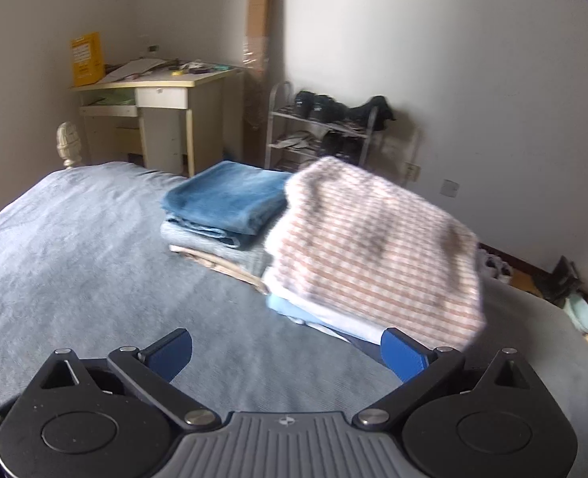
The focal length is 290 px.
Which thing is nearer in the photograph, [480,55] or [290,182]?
[290,182]

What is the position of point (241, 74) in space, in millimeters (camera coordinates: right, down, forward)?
(-244, -786, 1235)

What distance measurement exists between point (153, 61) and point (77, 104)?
473 mm

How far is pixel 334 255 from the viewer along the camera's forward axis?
0.34 m

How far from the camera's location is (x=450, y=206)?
4.602 feet

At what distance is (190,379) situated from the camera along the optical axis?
345 mm

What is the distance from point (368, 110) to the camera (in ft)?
3.69

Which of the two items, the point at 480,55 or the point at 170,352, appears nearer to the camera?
the point at 170,352

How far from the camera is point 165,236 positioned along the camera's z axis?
1.663 feet

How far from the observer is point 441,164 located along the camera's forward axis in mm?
1300

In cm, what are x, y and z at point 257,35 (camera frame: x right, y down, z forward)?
(-16.2, -94.7, 112.2)

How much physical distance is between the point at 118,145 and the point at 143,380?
6.051 feet

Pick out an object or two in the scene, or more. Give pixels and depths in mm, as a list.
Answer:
- folded blue towel (225, 197): 477 mm
- pink-and-white checked cloth (373, 249): 347 mm

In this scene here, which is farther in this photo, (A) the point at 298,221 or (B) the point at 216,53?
(B) the point at 216,53

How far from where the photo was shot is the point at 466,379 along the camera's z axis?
0.218ft

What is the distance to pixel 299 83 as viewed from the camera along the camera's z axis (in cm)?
127.4

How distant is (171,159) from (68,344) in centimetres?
127.3

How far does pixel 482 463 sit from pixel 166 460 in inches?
2.32
